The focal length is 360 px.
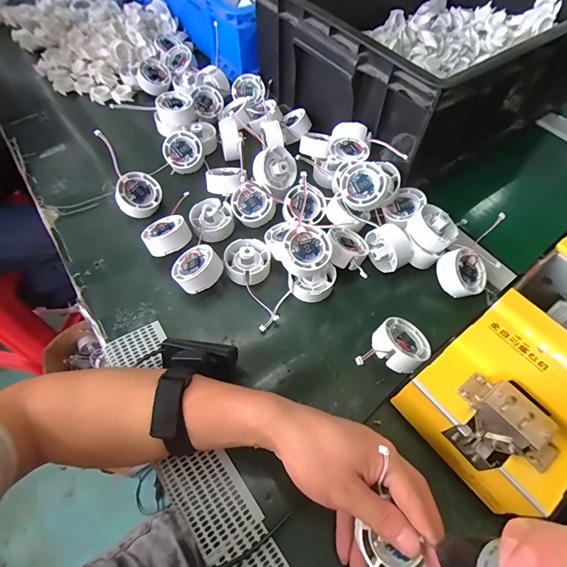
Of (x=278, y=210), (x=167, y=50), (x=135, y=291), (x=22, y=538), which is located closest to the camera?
(x=135, y=291)

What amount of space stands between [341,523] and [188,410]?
0.153 meters

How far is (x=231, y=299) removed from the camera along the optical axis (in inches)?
16.61

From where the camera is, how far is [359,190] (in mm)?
435

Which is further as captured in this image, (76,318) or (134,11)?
(76,318)

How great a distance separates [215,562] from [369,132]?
48.4 centimetres

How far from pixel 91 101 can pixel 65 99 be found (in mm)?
66

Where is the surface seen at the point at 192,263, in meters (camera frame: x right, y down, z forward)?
(-0.105, -0.023, 0.414)

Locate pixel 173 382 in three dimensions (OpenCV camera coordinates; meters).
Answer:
(-0.090, 0.081, 0.296)

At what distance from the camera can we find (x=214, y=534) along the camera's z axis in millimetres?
299

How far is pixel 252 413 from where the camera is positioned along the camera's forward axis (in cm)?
27.3

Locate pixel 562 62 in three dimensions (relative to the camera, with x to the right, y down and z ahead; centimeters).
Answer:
(40.2, -31.8, 51.8)

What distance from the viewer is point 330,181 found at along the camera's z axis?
0.499 metres

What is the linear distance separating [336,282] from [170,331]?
200 mm

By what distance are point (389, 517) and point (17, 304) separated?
1.003 metres

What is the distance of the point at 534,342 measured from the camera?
0.245 m

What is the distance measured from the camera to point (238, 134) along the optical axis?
52.6 cm

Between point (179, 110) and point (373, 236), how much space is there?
0.347 metres

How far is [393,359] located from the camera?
13.75 inches

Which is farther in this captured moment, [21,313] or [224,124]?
[21,313]

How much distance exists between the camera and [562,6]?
584 millimetres

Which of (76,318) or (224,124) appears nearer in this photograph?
(224,124)

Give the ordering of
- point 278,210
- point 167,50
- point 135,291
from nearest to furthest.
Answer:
point 135,291 < point 278,210 < point 167,50
